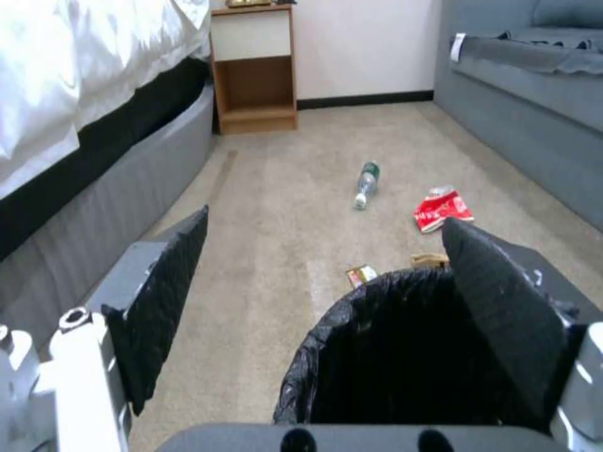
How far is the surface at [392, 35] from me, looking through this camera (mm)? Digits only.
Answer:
1718
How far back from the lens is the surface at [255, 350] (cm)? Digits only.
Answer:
58.2
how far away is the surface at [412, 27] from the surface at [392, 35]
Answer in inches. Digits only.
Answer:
4.4
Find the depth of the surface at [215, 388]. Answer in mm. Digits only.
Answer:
529
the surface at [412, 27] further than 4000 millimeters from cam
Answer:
No.
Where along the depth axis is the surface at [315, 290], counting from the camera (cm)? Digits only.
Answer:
69.1
